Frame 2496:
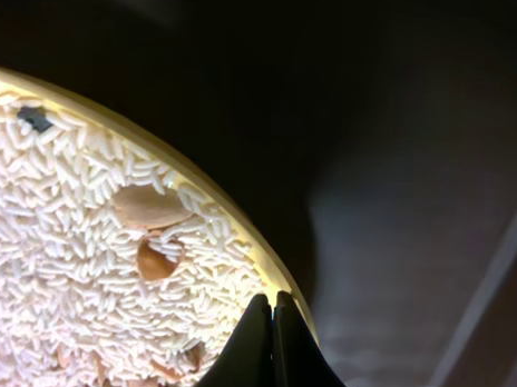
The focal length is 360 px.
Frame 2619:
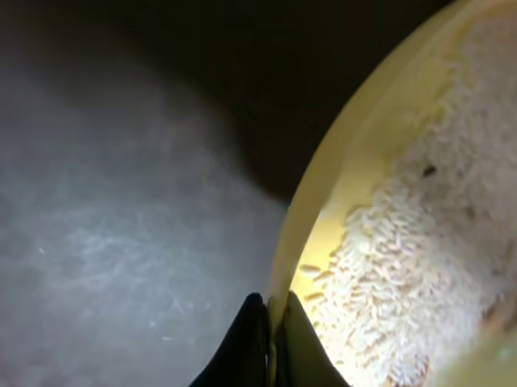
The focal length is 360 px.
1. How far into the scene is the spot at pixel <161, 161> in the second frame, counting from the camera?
around 175 millimetres
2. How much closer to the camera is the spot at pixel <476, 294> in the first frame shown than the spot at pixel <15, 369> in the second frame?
47 millimetres
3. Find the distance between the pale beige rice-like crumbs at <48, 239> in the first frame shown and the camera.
around 104 millimetres
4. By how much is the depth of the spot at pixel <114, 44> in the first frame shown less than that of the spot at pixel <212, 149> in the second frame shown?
95 millimetres
